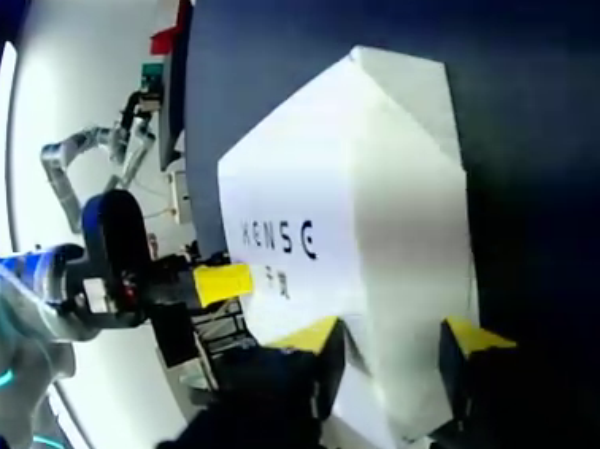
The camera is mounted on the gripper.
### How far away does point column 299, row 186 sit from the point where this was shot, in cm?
12.1cm.

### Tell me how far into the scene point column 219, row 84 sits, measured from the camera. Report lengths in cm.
41.8cm.

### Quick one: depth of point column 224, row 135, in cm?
40.1cm.

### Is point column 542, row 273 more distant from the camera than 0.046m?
Yep.

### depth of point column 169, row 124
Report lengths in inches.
49.4in.

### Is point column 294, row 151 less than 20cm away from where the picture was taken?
Yep.

